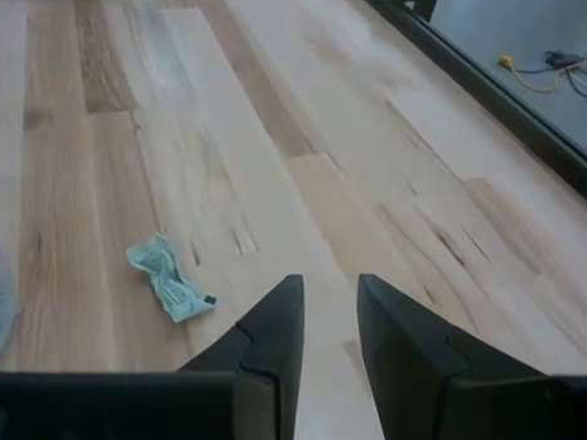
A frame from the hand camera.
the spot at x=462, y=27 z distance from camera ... 2.675 m
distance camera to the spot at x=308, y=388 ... 0.203 m
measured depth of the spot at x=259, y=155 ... 0.314 m
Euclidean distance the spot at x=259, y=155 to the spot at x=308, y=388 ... 0.176 m
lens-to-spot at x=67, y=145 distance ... 0.293 m
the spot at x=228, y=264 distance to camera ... 0.246 m
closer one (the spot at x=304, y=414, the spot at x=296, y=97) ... the spot at x=304, y=414
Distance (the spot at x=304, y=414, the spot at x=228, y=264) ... 0.094 m
